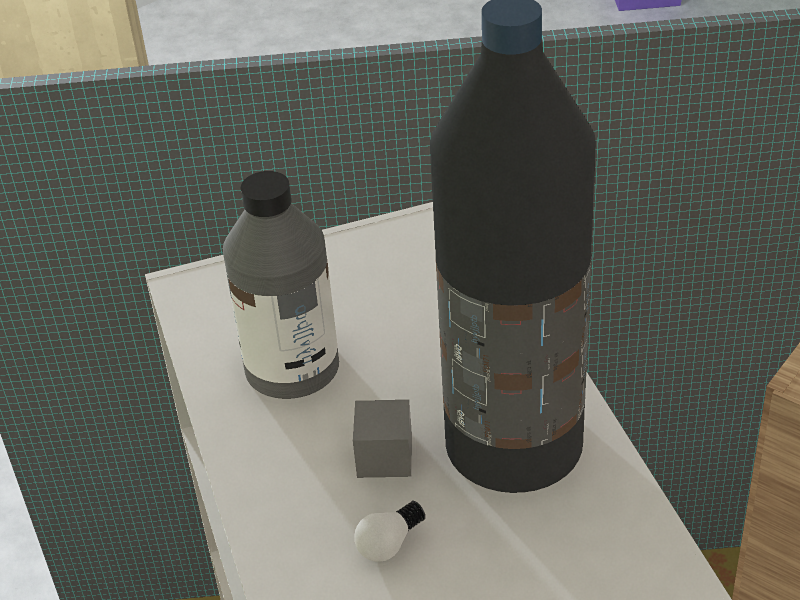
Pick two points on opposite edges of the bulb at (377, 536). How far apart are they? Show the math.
Physical size ≈ 4.0 cm
Endpoints: (362, 555), (405, 505)
Apparent size = √((405 - 362)² + (555 - 505)²) = 66 px
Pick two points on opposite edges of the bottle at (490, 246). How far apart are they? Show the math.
Physical size ≈ 8.5 cm
Endpoints: (435, 246), (591, 246)
Apparent size = 591 - 435 = 156 px
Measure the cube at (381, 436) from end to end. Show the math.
Physical size ≈ 4.7 cm
Endpoints: (381, 400), (383, 476)
Apparent size = √((383 - 381)² + (476 - 400)²) = 76 px
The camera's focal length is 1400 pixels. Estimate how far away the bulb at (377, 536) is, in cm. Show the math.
Distance = focal length · physical size / apparent size = 1400 · 4.0 / 66 = 84.8 cm
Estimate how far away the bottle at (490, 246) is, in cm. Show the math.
Distance = focal length · physical size / apparent size = 1400 · 8.5 / 156 = 76.3 cm
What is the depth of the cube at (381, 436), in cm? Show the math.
Distance = focal length · physical size / apparent size = 1400 · 4.7 / 76 = 86.6 cm
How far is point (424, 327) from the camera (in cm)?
98.4
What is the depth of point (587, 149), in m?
0.729
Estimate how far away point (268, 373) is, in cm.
92.6
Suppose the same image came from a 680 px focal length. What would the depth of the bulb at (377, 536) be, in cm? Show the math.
Distance = focal length · physical size / apparent size = 680 · 4.0 / 66 = 41.2 cm
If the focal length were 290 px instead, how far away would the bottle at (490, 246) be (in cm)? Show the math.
Distance = focal length · physical size / apparent size = 290 · 8.5 / 156 = 15.8 cm
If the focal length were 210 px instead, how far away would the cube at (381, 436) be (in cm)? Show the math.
Distance = focal length · physical size / apparent size = 210 · 4.7 / 76 = 13.0 cm
